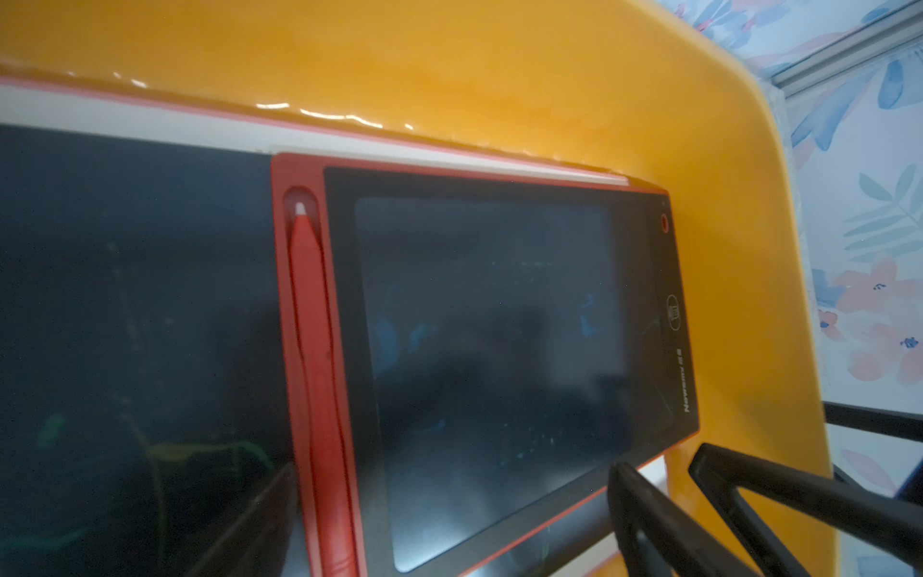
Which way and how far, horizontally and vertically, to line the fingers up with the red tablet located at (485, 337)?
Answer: Right by 1.2 centimetres; up by 1.5 centimetres
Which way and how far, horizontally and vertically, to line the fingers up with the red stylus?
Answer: Left by 4.4 centimetres; up by 3.7 centimetres
